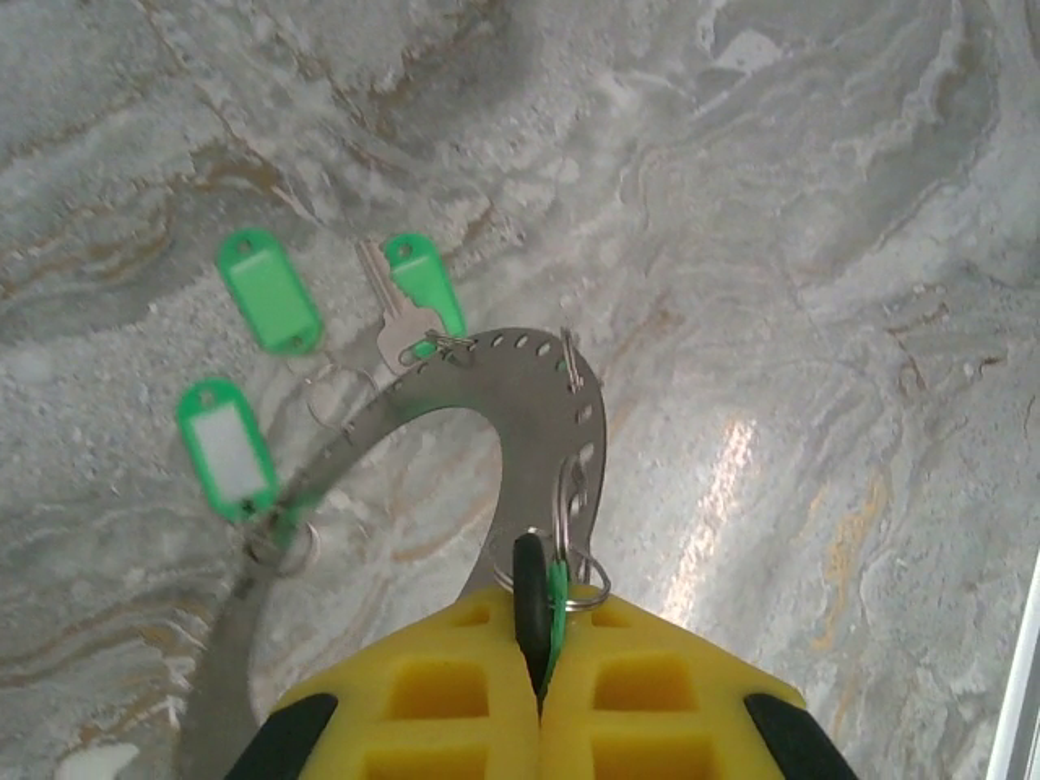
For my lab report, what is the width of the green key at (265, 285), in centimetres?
2.2 centimetres.
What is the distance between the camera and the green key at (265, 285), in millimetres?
220 millimetres.
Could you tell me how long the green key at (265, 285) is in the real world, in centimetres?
4.9 centimetres.
